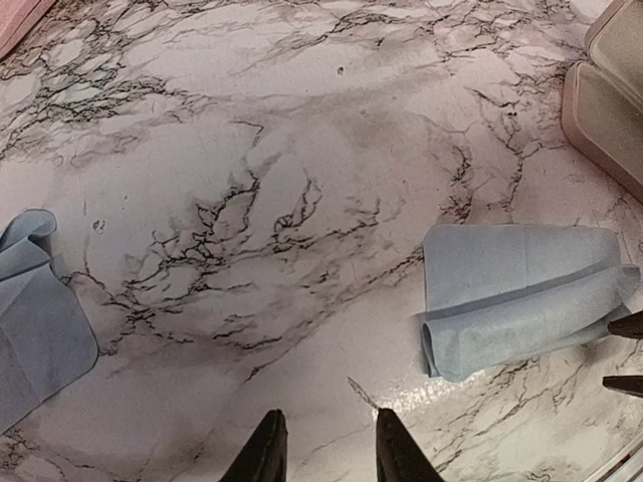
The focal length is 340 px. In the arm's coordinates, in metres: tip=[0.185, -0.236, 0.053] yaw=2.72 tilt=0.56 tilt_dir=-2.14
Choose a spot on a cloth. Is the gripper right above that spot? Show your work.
Cloth: at (516, 291)
Spot straight below the gripper: (321, 384)
Offset right in the image ≈ 0.096 m
Offset up in the image ≈ 0.037 m
Image right, in the arm's axes = (cos(yaw), sin(yaw)) = (cos(2.72), sin(2.72)) = (-0.912, 0.409)
Image up, in the arm's axes = (-sin(yaw), cos(yaw)) = (-0.409, -0.912)
Move = offset right × image right + offset up × image up = 0.096 × (-0.912, 0.409) + 0.037 × (-0.409, -0.912) = (-0.103, 0.006) m
Target = tip + move = (0.185, -0.236) + (-0.103, 0.006) = (0.082, -0.230) m
Length of the move = √((-0.103)² + 0.006²) = 0.103 m
Lined up (within 0.02 m)? 0.103 ≥ 0.02, so no
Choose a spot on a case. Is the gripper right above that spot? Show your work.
Case: at (604, 89)
Spot straight below the gripper: (321, 384)
Offset right in the image ≈ 0.199 m
Offset up in the image ≈ 0.168 m
Image right, in the arm's axes = (cos(yaw), sin(yaw)) = (cos(2.72), sin(2.72)) = (-0.912, 0.409)
Image up, in the arm's axes = (-sin(yaw), cos(yaw)) = (-0.409, -0.912)
Move = offset right × image right + offset up × image up = 0.199 × (-0.912, 0.409) + 0.168 × (-0.409, -0.912) = (-0.250, -0.072) m
Target = tip + move = (0.185, -0.236) + (-0.250, -0.072) = (-0.065, -0.308) m
Length of the move = √((-0.250)² + (-0.072)²) = 0.260 m
Lined up (within 0.02 m)? 0.260 ≥ 0.02, so no
